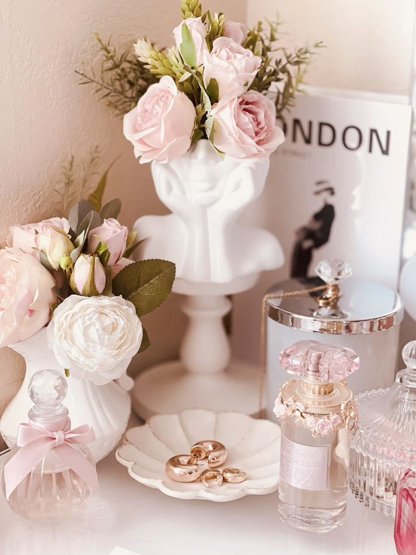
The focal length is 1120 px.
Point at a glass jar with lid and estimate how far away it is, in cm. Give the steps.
Pixel: (334, 323)
Endpoints: (267, 321), (399, 326)
Size in pixels = √((399 - 267)² + (326 - 321)²) = 132 px
Real size ≈ 10.3 cm
Distance from the camera = focal length · real size / size in pixels = 1120 · 10.3 / 132 = 87.4 cm
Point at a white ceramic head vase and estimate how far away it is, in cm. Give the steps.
Pixel: (209, 220)
Endpoints: (181, 156), (239, 289)
Size in pixels = √((239 - 181)² + (289 - 156)²) = 145 px
Real size ≈ 11.3 cm
Distance from the camera = focal length · real size / size in pixels = 1120 · 11.3 / 145 = 87.3 cm
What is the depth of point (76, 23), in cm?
86.0
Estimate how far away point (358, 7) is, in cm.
94.5
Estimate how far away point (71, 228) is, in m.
0.822
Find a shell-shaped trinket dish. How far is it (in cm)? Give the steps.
Pixel: (193, 429)
Endpoints: (117, 450), (279, 455)
Size in pixels = √((279 - 117)² + (455 - 450)²) = 162 px
Real size ≈ 12.3 cm
Distance from the camera = focal length · real size / size in pixels = 1120 · 12.3 / 162 = 85.0 cm
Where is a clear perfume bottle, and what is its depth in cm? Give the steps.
Pixel: (315, 435)
Endpoints: (311, 530), (318, 344)
Size in pixels = √((318 - 311)² + (530 - 344)²) = 186 px
Real size ≈ 12.8 cm
Distance from the camera = focal length · real size / size in pixels = 1120 · 12.8 / 186 = 77.1 cm
